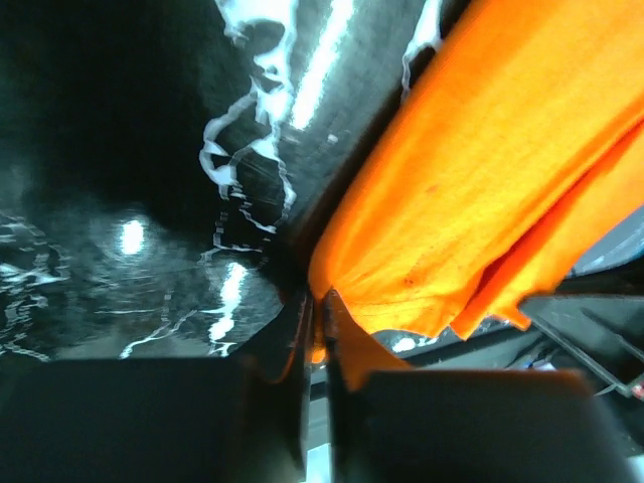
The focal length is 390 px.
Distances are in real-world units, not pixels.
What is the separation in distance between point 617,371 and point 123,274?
0.29 m

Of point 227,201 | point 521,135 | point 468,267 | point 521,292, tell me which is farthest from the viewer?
point 521,292

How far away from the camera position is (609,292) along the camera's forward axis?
24.6 centimetres

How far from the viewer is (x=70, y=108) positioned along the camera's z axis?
0.07 m

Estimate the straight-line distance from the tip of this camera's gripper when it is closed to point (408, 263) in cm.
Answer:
3.8

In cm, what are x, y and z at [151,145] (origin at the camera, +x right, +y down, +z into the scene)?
(-3.5, -2.1, 8.0)

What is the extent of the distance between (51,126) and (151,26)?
2.5cm

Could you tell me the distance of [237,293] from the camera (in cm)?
13.3

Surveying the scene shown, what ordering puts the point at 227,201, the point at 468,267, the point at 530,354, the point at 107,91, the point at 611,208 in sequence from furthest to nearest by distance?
the point at 530,354
the point at 611,208
the point at 468,267
the point at 227,201
the point at 107,91

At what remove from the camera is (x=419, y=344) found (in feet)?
0.92

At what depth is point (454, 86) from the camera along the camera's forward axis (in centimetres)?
10.0

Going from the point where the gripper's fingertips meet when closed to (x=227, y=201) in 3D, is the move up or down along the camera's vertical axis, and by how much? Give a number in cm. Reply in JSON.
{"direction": "up", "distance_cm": 3.0}

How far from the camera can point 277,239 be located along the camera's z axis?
4.75 inches

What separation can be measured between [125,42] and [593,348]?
0.29 meters

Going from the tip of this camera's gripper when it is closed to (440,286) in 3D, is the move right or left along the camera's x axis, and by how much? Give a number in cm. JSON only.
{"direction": "right", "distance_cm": 5.7}

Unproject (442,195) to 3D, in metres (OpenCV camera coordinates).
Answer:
(0.040, -0.017, 0.133)

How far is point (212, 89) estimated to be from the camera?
77mm

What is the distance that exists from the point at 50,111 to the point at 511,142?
0.13 metres

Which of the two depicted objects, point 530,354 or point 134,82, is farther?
point 530,354

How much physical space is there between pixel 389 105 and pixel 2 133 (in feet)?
0.27

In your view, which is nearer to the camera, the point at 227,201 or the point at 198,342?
the point at 227,201

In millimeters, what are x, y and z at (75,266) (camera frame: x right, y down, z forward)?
(-60, 5, 95)

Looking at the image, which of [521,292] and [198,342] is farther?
[521,292]

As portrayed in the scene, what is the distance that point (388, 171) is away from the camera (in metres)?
0.11

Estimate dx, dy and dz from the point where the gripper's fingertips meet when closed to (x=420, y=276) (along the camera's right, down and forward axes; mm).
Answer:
(43, -6, 19)

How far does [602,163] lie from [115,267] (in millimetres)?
200

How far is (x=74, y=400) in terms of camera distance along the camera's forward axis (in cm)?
3.2
